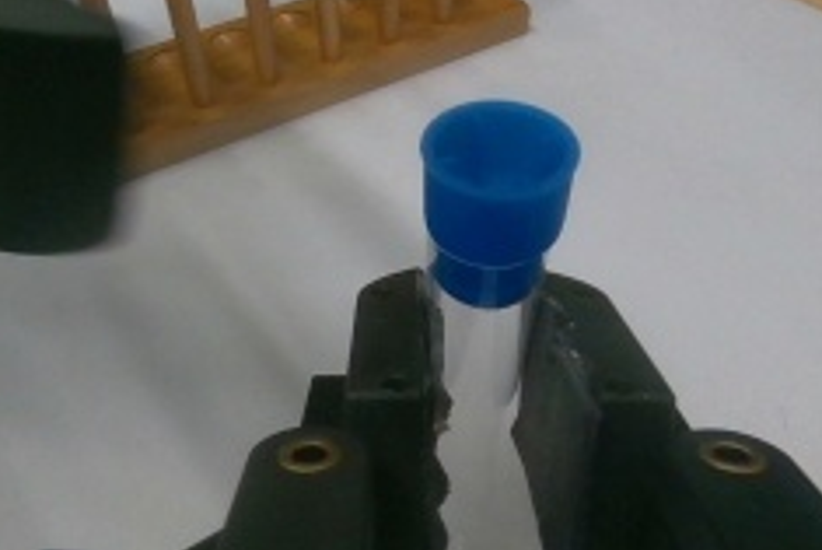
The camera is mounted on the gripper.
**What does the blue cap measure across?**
12 mm

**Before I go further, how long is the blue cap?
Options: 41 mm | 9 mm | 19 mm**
19 mm

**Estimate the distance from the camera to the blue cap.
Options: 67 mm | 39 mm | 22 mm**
67 mm

